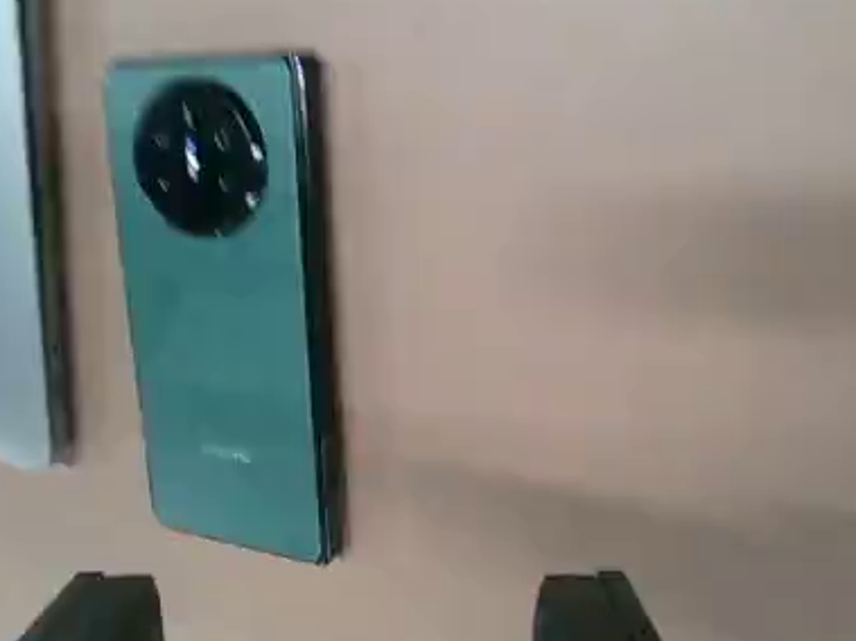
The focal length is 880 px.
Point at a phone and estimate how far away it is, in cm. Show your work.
Location: (224, 310)
Edge pixels: (212, 56), (239, 547)
Size in pixels = sqrt((239 - 212)^2 + (547 - 56)^2) = 492 px
Real size ≈ 15.1 cm
Depth = focal length * real size / size in pixels = 880 * 15.1 / 492 = 27.0 cm
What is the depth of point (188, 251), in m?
0.259
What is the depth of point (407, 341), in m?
0.247
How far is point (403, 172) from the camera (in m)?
0.234
